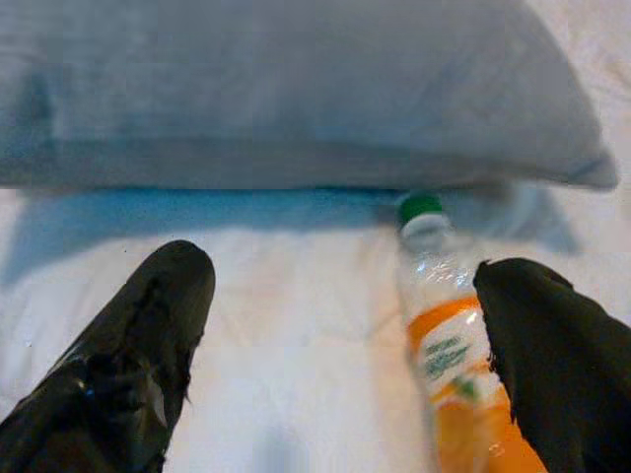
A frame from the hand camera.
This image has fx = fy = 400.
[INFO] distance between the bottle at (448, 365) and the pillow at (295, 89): 159 mm
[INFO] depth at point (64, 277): 272 mm
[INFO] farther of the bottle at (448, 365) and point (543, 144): Point (543, 144)
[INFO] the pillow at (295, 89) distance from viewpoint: 210 mm
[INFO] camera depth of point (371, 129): 219 mm
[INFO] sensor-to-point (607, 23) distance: 536 mm
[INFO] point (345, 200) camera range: 309 mm
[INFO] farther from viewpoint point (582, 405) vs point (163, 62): Point (163, 62)
